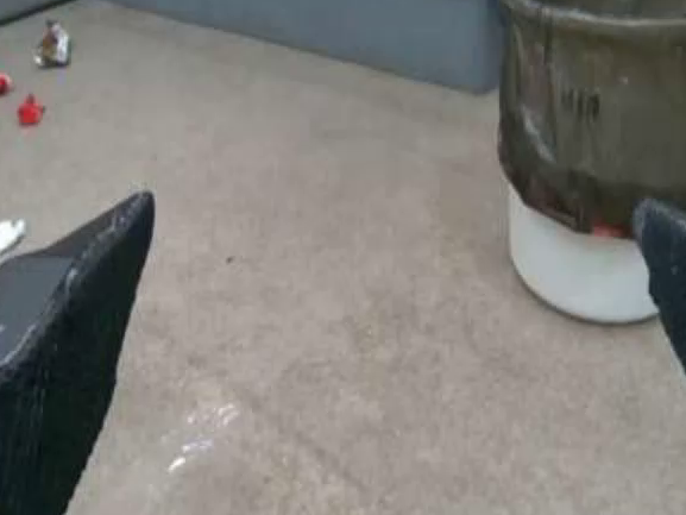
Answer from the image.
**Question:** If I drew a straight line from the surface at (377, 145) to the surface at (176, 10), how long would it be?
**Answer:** Approximately 86.9 centimeters

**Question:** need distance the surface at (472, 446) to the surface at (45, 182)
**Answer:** Approximately 77.4 centimeters

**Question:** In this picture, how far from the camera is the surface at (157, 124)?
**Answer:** Approximately 109.9 centimeters

